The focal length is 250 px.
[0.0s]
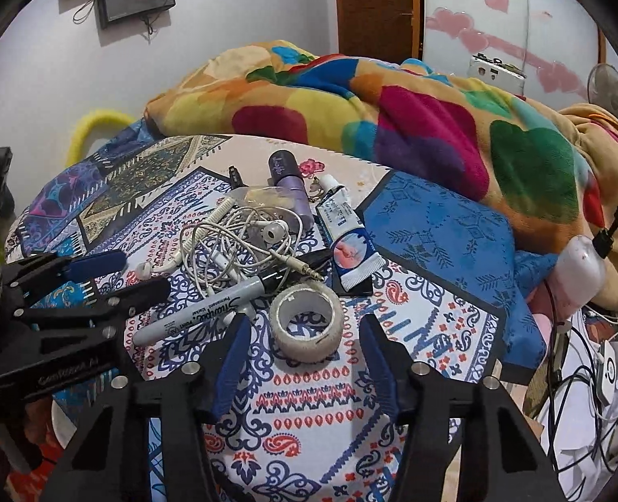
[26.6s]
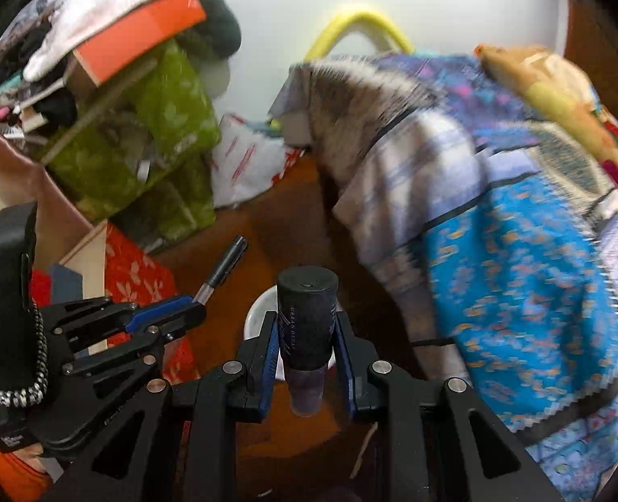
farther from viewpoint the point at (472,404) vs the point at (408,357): The point at (408,357).
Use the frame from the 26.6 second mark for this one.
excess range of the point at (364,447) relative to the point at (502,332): 253 mm.
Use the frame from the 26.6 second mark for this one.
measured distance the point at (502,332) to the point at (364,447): 449 mm.
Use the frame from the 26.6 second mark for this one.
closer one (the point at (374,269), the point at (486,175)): The point at (486,175).
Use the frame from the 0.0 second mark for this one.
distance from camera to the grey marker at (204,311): 121 mm.
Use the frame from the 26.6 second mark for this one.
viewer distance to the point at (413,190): 236 mm.
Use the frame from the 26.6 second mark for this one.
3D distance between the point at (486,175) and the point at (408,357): 475 mm.
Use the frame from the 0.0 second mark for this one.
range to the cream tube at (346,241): 156 mm.
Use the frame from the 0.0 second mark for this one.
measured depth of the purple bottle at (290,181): 189 mm.
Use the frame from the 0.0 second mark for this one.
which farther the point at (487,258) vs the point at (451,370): The point at (487,258).
